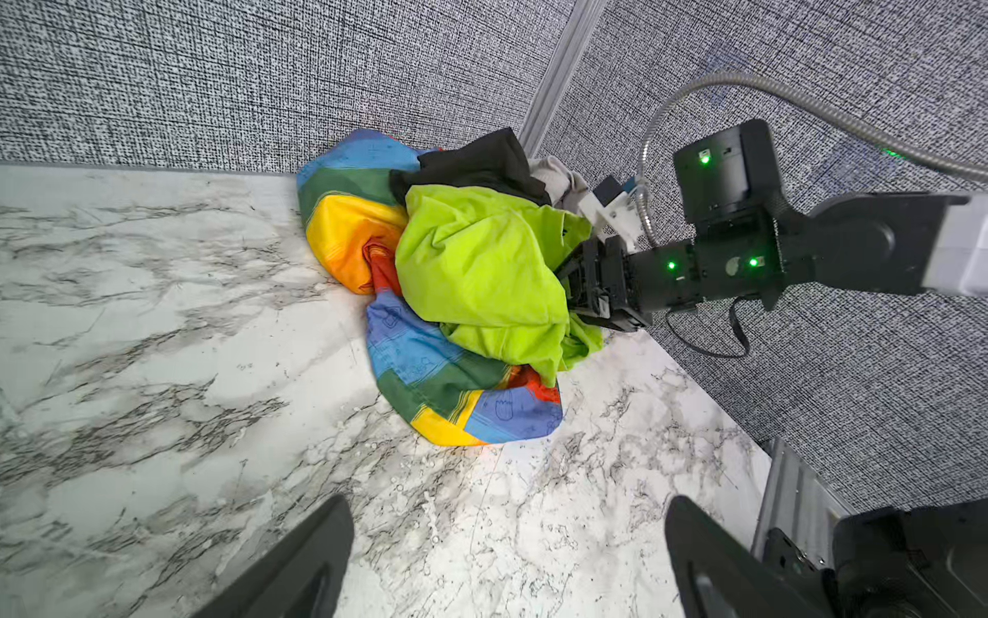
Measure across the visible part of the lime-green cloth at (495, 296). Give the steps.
True size: about 16.9 cm
Edge pixels: (479, 353), (525, 200)
Size in pixels = sqrt((525 - 479)^2 + (353 - 200)^2) = 160 px
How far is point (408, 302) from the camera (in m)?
0.365
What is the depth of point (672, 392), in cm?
55.0
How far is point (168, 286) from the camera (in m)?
0.309
